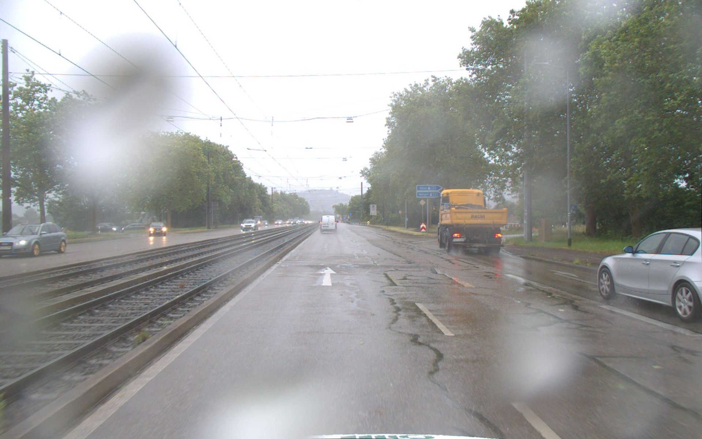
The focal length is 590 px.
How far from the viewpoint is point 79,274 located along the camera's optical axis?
17374mm

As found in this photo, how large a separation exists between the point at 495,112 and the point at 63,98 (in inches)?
1508

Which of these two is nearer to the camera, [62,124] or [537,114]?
[537,114]

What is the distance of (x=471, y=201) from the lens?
30.8m

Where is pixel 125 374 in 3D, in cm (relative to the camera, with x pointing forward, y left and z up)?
(540, 212, -138)

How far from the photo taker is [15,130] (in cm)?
4586

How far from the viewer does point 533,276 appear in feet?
53.6

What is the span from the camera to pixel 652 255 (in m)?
10.4

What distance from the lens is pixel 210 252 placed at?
28783 mm

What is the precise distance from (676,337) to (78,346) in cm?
802

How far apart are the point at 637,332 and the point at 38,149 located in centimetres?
4666

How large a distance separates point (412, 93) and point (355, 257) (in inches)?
1826

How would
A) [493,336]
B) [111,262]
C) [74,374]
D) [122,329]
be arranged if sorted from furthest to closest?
[111,262], [122,329], [493,336], [74,374]

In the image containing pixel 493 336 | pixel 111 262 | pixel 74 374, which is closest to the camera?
pixel 74 374

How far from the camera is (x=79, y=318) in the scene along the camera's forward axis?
10.1 metres

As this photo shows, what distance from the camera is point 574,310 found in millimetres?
10243

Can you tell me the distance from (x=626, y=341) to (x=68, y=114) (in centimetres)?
5080

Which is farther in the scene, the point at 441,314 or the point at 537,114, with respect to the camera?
the point at 537,114

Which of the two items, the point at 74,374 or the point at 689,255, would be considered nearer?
the point at 74,374

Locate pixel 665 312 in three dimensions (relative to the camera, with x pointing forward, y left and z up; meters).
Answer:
(9.99, -5.23, -1.55)

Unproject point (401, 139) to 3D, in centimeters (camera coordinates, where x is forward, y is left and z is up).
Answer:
(6517, -494, 801)

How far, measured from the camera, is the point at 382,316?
30.9 feet

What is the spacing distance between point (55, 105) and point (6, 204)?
937 centimetres
